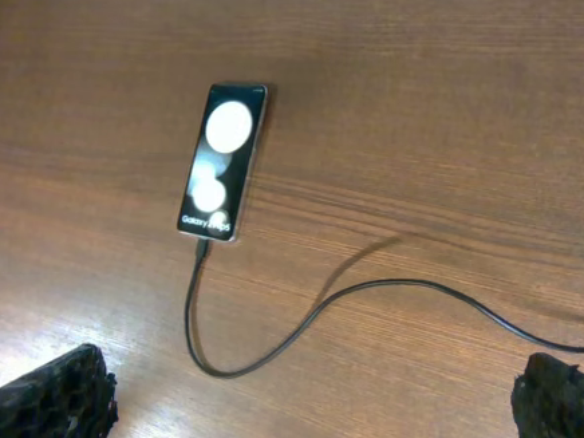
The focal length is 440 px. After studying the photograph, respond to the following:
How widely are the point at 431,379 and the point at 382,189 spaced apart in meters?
0.166

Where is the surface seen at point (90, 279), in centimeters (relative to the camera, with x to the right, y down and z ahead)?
(-22.8, 6.8, 50.8)

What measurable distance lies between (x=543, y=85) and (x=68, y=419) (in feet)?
1.299

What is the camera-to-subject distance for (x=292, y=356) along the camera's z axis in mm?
397

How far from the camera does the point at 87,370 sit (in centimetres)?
9.1

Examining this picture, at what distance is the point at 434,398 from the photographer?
344 mm

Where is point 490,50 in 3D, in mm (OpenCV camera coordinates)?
(177, -150, 372)

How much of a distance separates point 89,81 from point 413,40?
409mm

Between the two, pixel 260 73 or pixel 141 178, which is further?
pixel 141 178

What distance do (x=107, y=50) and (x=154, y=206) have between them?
232 millimetres

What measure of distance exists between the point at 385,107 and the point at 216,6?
0.249m

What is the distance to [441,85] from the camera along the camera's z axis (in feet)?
1.260

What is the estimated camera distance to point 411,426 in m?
0.348

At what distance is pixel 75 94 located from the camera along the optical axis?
1.881ft

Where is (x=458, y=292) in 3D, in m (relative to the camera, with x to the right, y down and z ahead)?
(0.137, 0.060, 0.349)

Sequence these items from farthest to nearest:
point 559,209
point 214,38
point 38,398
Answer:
point 214,38 → point 559,209 → point 38,398

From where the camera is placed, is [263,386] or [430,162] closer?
[430,162]

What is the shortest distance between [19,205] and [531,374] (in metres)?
0.634

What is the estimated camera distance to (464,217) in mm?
357

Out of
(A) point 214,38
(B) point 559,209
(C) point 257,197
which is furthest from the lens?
(A) point 214,38

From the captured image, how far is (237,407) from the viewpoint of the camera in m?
0.410

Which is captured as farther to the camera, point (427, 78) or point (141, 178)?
point (141, 178)

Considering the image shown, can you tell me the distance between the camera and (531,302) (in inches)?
12.88
